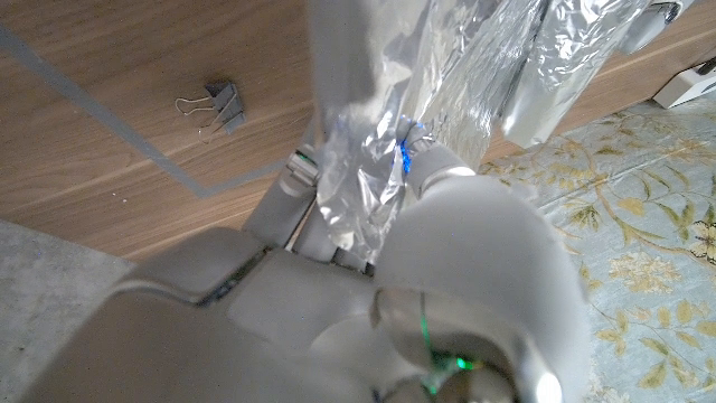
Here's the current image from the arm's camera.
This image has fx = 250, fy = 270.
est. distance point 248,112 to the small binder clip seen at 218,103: 5 centimeters
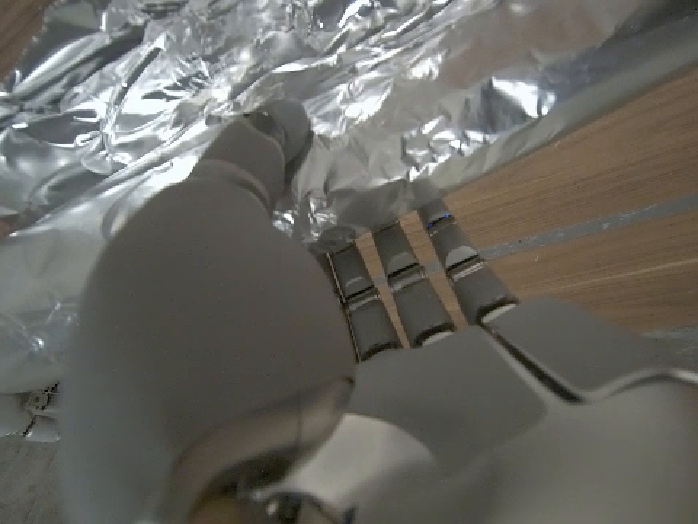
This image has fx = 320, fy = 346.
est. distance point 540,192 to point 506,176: 4 centimeters
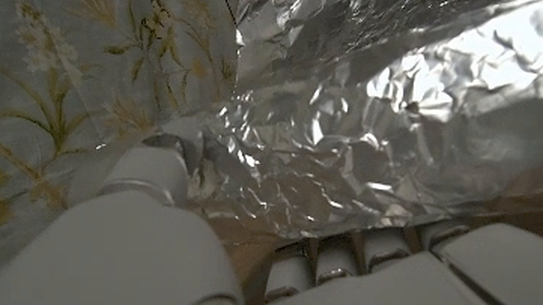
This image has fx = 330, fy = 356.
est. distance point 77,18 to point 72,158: 19 centimeters
